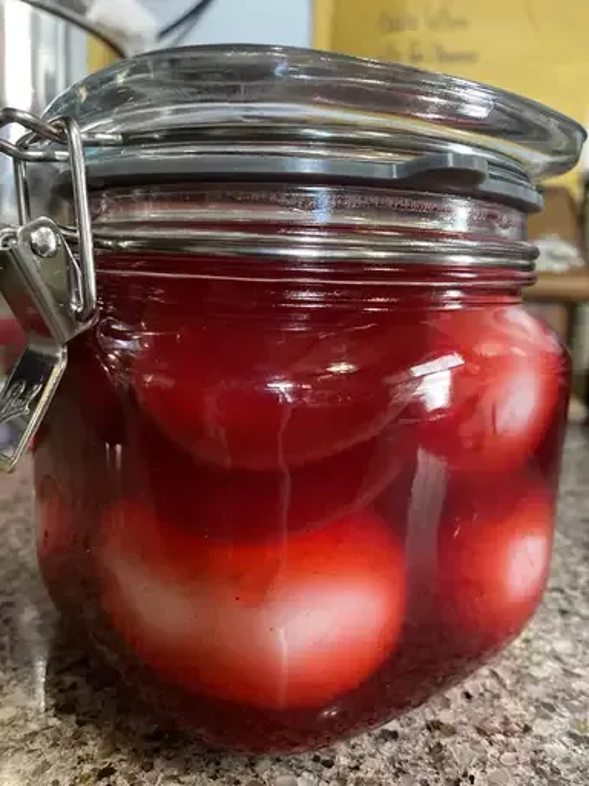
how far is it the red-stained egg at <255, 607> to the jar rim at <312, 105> Estimated: 9.8 cm.
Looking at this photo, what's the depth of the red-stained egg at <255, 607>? I'd estimate 24.8 cm.
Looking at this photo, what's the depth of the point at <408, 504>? The camera is 25.6 cm from the point at <408, 504>.
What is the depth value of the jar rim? It's 25.4 cm away.
